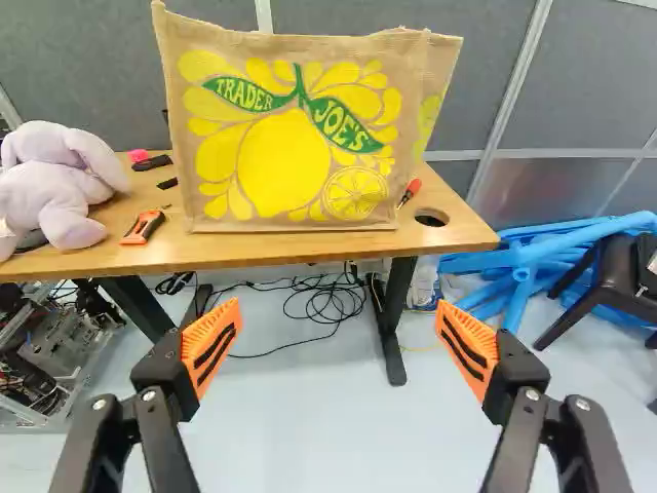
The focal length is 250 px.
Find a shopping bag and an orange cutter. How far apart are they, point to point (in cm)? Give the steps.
Shopping bag: pixel (282, 154), depth ≈ 44.8 cm
Orange cutter: pixel (144, 227), depth ≈ 48.2 cm
Gap across the image ≈ 31.2 cm
Depth gap = 48.2 − 44.8 = 3.4 cm
Straight-line distance = √(gap across the image² + depth gap²) = √(31.2² + 3.4²) = 31.4 cm
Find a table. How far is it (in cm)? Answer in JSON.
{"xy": [308, 248], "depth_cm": 46.5}
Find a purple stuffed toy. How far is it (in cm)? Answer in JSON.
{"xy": [62, 186], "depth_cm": 43.9}
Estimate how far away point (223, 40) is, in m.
0.370
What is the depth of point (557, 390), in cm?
91.6
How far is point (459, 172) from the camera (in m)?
1.100
